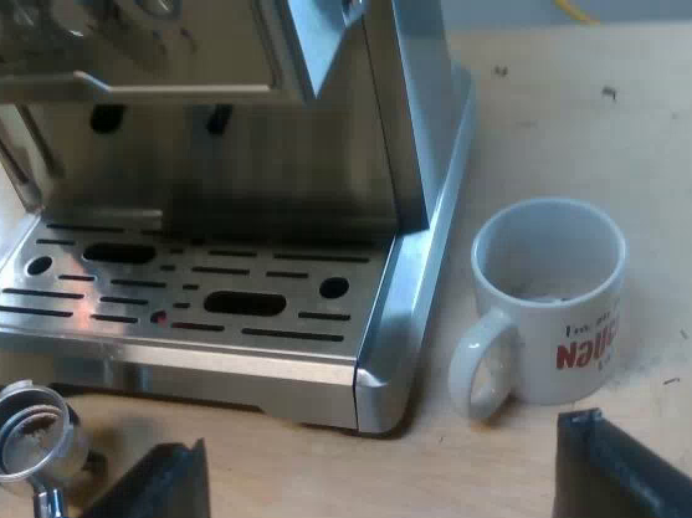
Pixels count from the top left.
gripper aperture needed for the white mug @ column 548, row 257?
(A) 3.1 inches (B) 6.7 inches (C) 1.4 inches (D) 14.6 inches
A
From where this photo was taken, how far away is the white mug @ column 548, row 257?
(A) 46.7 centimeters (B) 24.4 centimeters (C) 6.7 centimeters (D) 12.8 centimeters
A
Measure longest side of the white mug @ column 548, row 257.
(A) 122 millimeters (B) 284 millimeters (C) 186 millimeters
A
